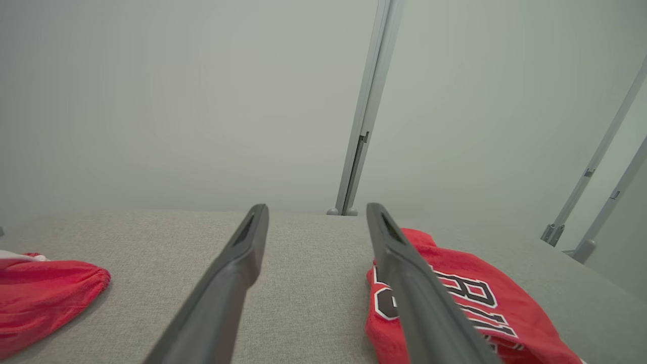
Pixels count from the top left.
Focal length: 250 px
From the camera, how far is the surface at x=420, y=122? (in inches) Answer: 30.6
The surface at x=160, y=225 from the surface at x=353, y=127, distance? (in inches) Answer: 21.4
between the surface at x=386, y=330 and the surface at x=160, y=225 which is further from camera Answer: surface at x=160, y=225
